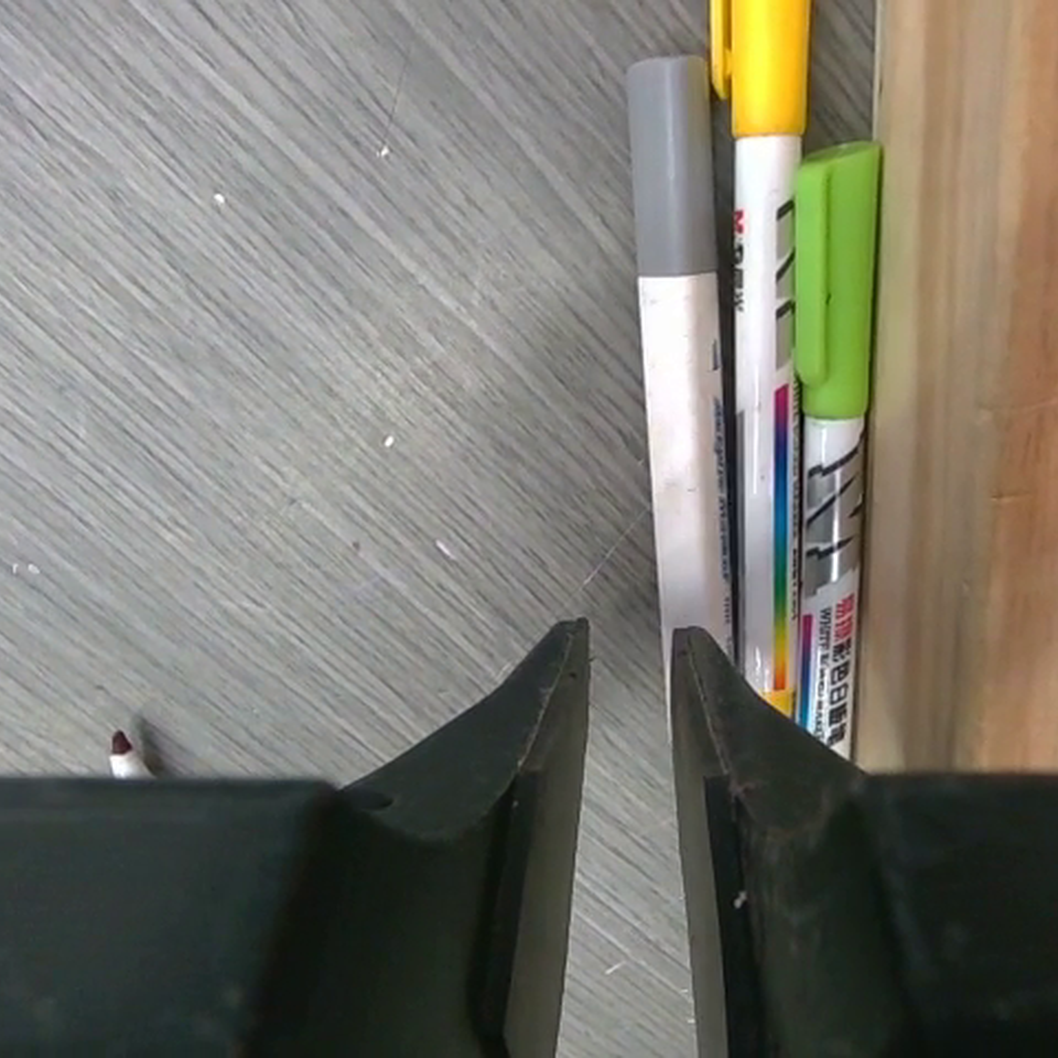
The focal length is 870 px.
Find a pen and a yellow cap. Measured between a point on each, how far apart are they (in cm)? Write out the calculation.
Pen: at (836, 186), depth ≈ 12.6 cm
Yellow cap: at (757, 34), depth ≈ 12.2 cm
Offset in the image plane ≈ 2.3 cm
Depth offset = 12.6 - 12.2 = 0.4 cm
Distance = √(offset in the image plane² + depth offset²) = √(2.3² + 0.4²) = 2.3 cm
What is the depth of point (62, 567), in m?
0.156
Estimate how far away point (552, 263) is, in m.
0.141
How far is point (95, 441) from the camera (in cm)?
14.8
